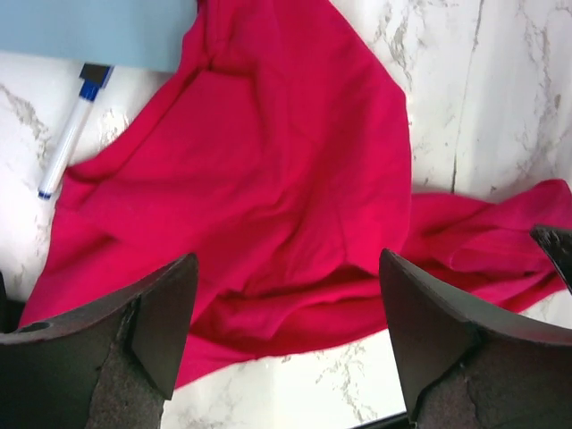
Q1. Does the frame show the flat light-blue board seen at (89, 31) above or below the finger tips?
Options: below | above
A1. above

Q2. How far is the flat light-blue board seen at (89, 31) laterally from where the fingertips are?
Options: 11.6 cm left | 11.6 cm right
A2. 11.6 cm left

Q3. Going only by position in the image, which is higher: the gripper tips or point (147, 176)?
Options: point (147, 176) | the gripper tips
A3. point (147, 176)

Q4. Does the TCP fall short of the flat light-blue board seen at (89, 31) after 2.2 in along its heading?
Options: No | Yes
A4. Yes

